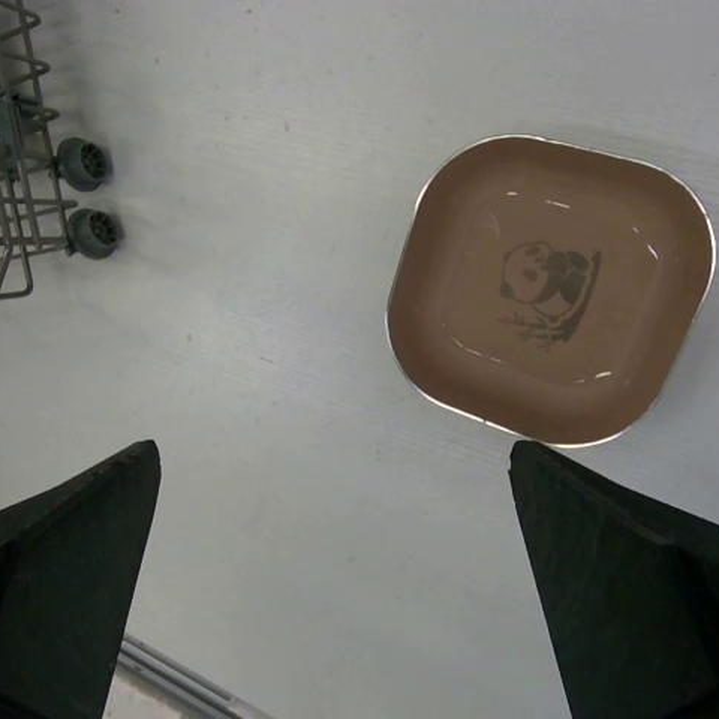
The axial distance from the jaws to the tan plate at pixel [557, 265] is 7 inches.
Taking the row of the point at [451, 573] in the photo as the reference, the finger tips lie above it.
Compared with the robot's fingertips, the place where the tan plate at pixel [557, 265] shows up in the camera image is higher.
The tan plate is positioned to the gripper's right.
